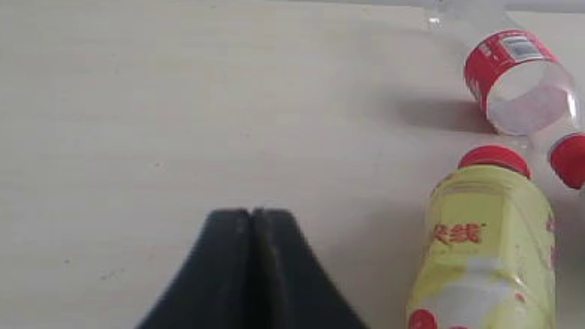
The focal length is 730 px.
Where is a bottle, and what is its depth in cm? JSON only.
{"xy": [482, 292], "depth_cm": 31.1}
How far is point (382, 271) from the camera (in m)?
0.40
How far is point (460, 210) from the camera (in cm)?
36.3
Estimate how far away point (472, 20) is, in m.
0.56
